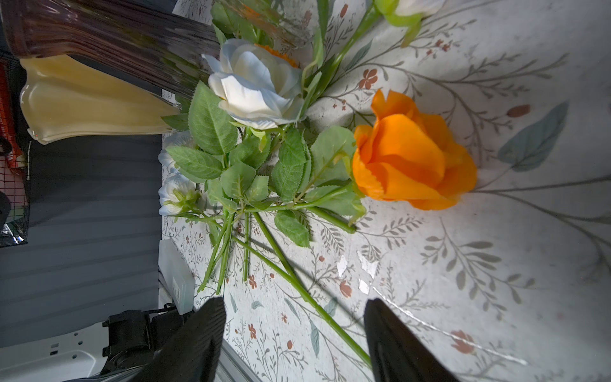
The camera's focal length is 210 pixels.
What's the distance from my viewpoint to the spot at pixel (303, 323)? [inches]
8.9 in.
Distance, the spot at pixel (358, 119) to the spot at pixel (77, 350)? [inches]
20.9 in.
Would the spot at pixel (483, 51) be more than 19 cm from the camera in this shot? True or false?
False.
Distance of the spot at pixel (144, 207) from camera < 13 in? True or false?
False.
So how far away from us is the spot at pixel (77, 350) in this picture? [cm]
34.7 cm.
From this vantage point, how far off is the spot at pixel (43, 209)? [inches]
21.2 in.
